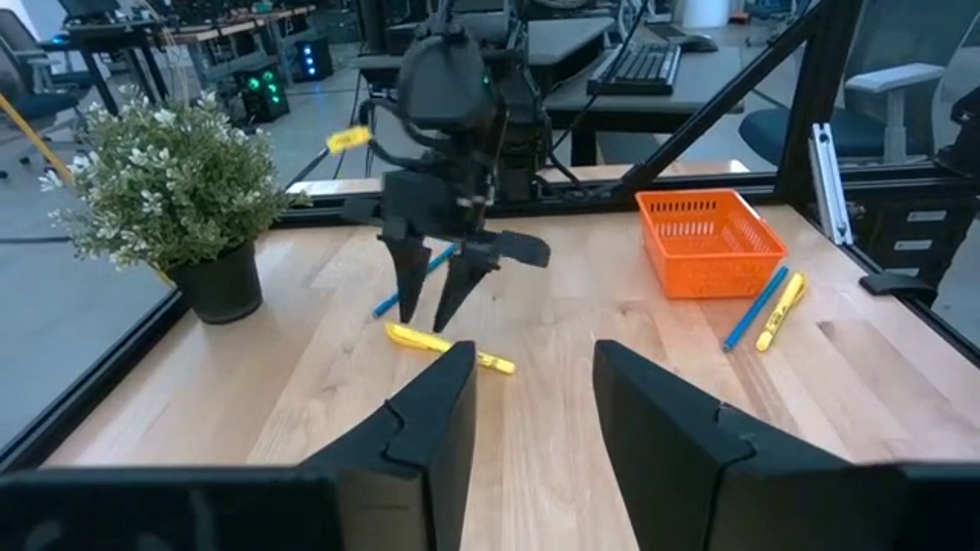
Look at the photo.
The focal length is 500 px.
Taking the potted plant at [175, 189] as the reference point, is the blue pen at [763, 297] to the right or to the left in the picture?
Right

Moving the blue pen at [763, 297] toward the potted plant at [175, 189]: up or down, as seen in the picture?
Up

